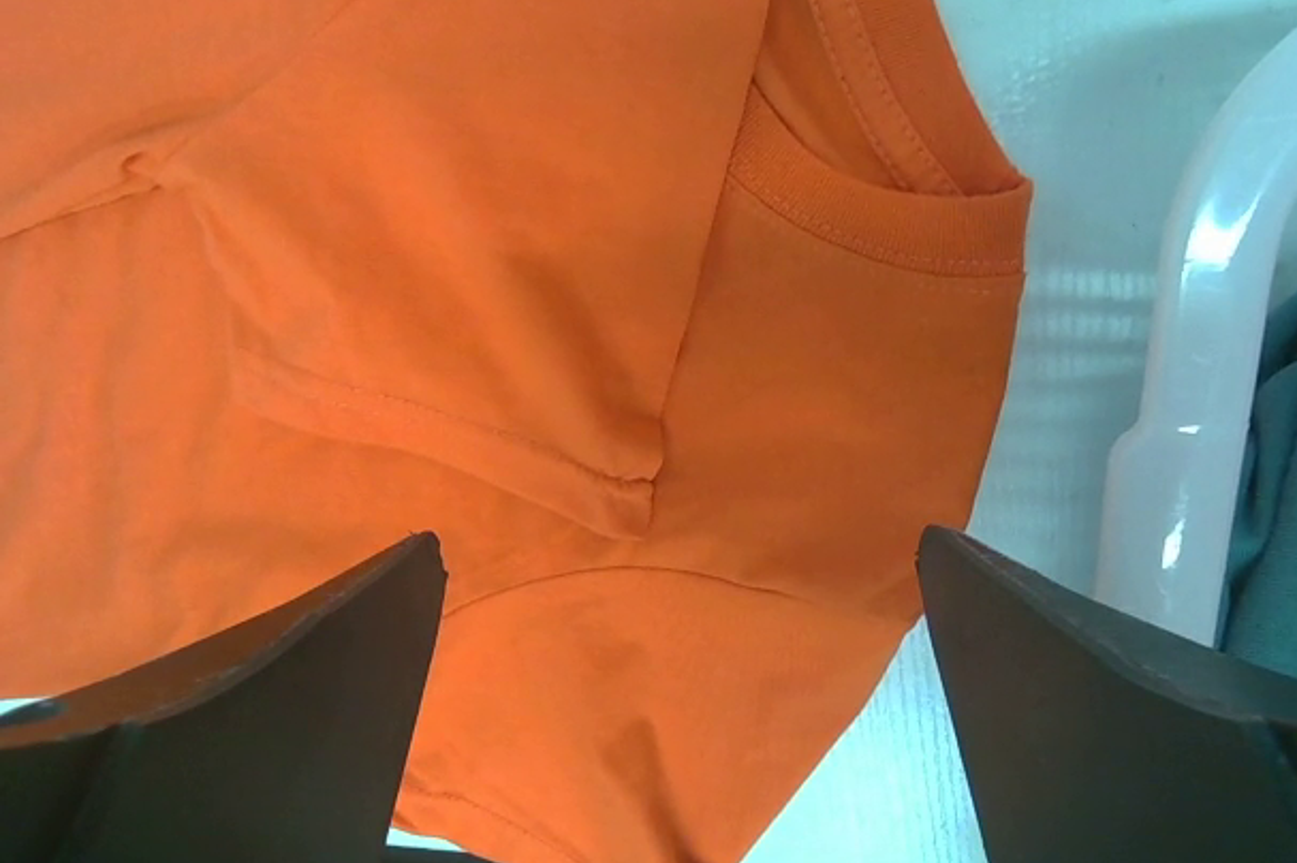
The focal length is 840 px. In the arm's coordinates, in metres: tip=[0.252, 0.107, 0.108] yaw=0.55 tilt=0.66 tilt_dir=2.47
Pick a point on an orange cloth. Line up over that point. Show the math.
Orange cloth: at (586, 255)
Going straight down, the gripper lands at: (769, 429)
Offset right in the image ≈ -0.052 m
Offset up in the image ≈ 0.049 m
Image right, in the arm's axes = (cos(yaw), sin(yaw)) = (cos(0.55), sin(0.55)) = (0.853, 0.523)
Image up, in the arm's axes = (-sin(yaw), cos(yaw)) = (-0.523, 0.853)
Move = offset right * image right + offset up * image up = -0.052 * (0.853, 0.523) + 0.049 * (-0.523, 0.853) = (-0.070, 0.015) m
Target = tip + move = (0.252, 0.107) + (-0.070, 0.015) = (0.182, 0.122) m
Distance to move = sqrt((-0.070)^2 + 0.015^2) = 0.072 m
Lined up to begin with (within 0.02 m)? 0.072 >= 0.02, so no
